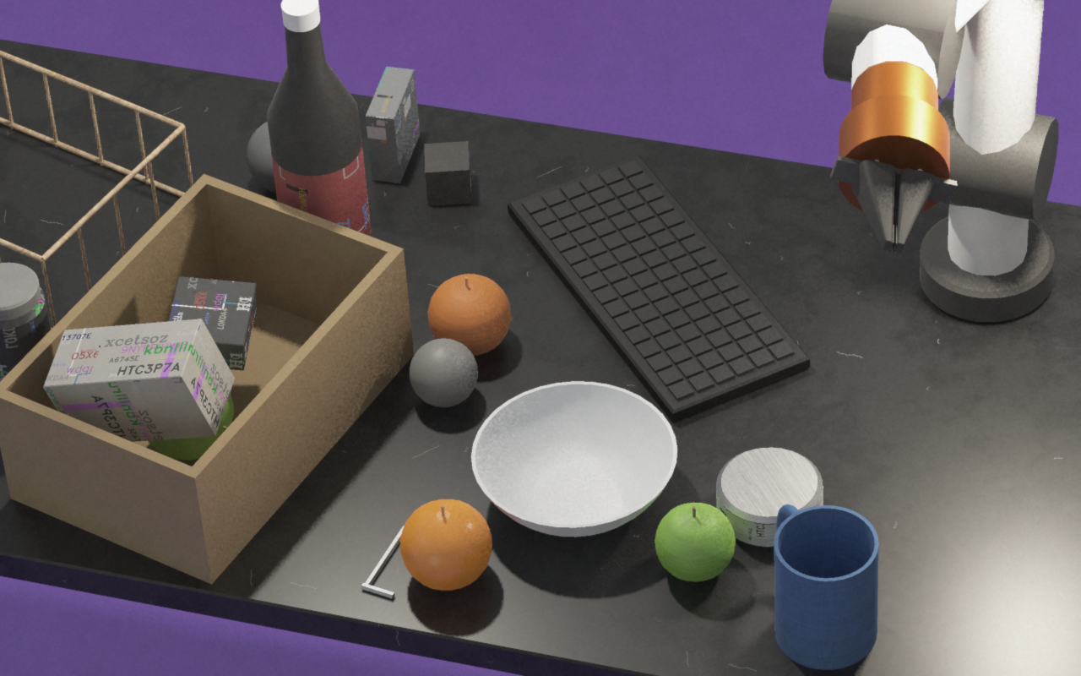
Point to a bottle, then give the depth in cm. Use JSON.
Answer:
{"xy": [316, 129], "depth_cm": 317.9}

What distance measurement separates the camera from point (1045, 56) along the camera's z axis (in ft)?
16.052

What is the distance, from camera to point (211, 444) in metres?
3.150

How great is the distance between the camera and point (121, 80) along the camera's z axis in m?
3.548

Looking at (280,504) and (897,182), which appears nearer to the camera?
(897,182)

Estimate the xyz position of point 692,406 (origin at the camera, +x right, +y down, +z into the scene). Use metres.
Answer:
(0.125, 0.057, 3.186)

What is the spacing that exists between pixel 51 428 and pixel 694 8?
208.0 centimetres

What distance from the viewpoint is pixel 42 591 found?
4.304m

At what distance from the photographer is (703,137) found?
4811 millimetres

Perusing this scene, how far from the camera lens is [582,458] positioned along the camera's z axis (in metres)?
3.158

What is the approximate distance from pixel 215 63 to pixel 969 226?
6.320 ft

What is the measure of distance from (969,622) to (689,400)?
0.322 meters

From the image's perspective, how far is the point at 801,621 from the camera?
9.694ft

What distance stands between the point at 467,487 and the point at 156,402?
26.8 centimetres

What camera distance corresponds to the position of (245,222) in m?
3.258

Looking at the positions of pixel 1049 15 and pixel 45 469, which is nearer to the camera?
pixel 45 469

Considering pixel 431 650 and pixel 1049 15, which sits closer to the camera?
pixel 431 650

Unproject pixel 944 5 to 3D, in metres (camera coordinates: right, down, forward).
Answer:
(0.315, -0.259, 3.017)

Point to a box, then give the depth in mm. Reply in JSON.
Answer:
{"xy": [219, 313], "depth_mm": 3165}
